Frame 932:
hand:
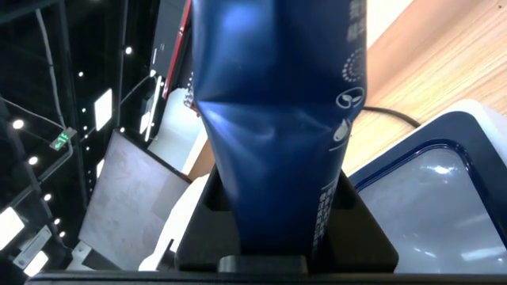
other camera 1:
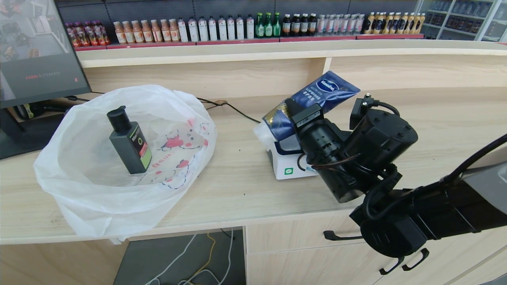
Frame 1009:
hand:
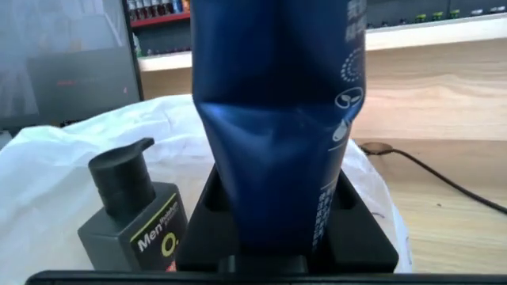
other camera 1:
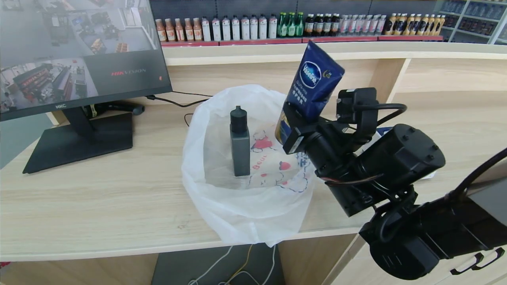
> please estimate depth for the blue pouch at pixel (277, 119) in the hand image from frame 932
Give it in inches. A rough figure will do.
2
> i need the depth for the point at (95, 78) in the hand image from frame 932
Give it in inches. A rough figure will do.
113
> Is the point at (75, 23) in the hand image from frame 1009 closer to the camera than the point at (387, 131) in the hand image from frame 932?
No
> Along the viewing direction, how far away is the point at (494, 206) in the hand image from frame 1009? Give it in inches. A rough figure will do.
10
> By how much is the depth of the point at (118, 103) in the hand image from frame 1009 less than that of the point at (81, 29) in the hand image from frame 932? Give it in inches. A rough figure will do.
83
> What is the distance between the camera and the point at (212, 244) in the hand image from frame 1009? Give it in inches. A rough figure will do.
3
